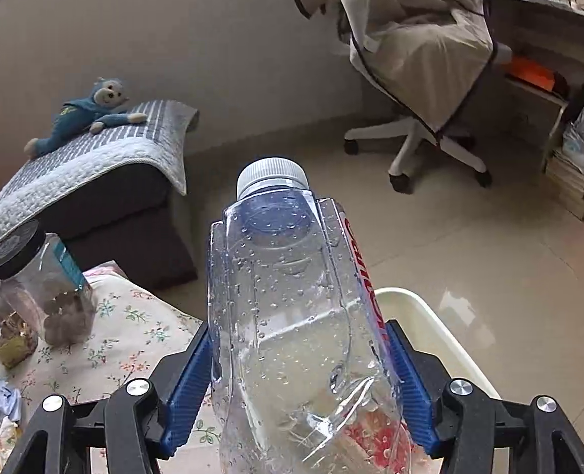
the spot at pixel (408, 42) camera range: 62 cm.
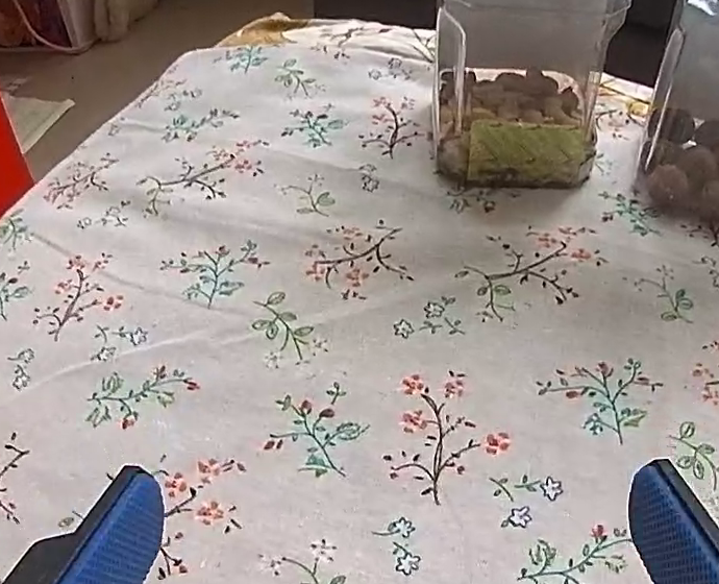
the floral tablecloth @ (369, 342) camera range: 29 cm.
